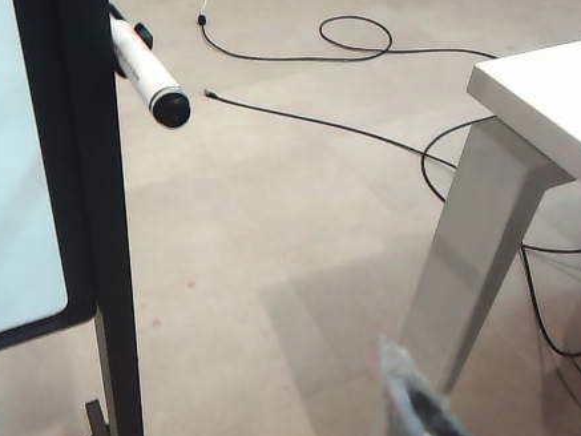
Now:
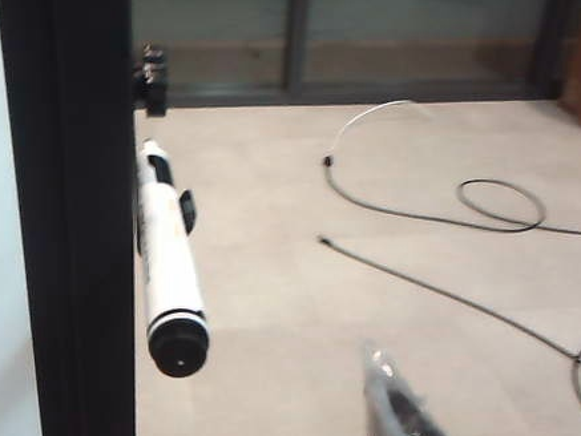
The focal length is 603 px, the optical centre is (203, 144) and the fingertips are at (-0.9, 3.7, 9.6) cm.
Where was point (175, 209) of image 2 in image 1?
[137, 35]
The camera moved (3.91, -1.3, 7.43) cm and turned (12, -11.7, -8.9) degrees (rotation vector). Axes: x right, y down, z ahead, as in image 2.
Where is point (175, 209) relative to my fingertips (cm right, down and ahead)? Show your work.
Same point in image 1: (137, 35)
Lens distortion: small
Without the rotation = (137, 35) rotated by (-12, 11.7, 8.9) degrees = (268, 163)
Shift in x = 268 - 175 = 93 px
Pixels from centre = 268 - 203 = 65 px
Depth = (focal length × move right - pixels from centre × move ahead) / shift = (603 × 3.91 - 65 × 7.43) / 93 = (2357.73 - 482.95) / 93 = 1874.78 / 93 = 20.2 cm
Right of the camera = (x - centre x) × depth / focal length = (175 - 203) × 20.2 / 603 = -0.9 cm
Down from the camera = (y - centre y) × depth / focal length = (209 - 144) × 20.2 / 603 = 2.2 cm
From the fingertips = (right, down, depth) - fingertips = (-0.9, 2.2, 20.2) - (-0.9, 3.7, 9.6) = (0.0, -1.5, 10.6) cm
Between the fingers? no
